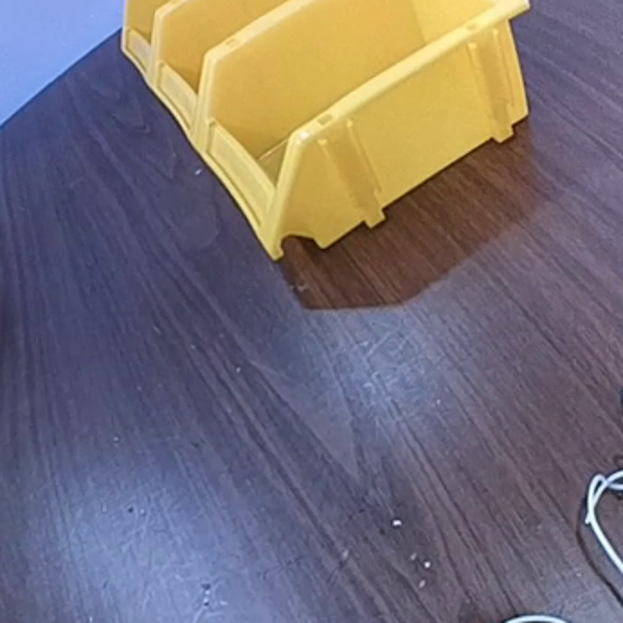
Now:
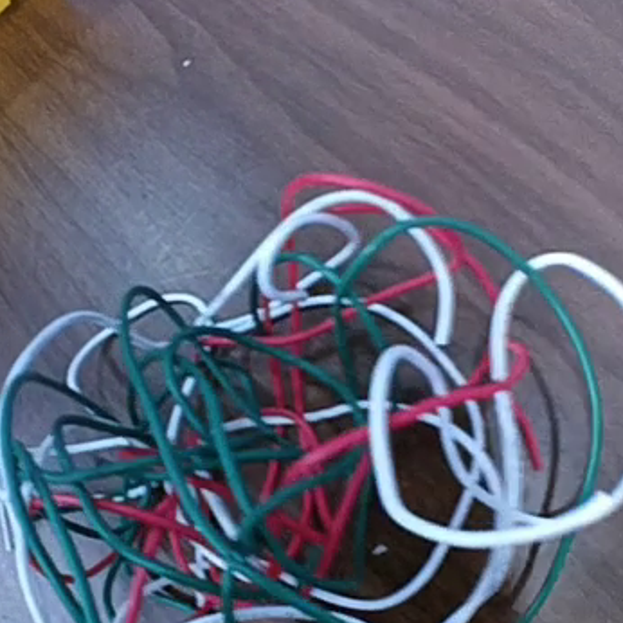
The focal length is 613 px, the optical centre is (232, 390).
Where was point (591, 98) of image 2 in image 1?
out of view
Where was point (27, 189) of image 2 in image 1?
[562, 277]
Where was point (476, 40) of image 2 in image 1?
out of view
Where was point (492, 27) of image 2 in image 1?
out of view
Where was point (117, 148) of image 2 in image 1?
out of view
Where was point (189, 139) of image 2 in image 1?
out of view
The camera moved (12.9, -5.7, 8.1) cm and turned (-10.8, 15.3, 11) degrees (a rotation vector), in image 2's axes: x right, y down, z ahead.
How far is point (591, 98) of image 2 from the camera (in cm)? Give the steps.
In image 1: out of view, so can't triangulate
Estimated depth ≈ 13.1 cm
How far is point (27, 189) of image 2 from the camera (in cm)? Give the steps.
In image 1: (562, 277)
Lens distortion: too large to triangulate
Estimated depth ≈ 17.9 cm
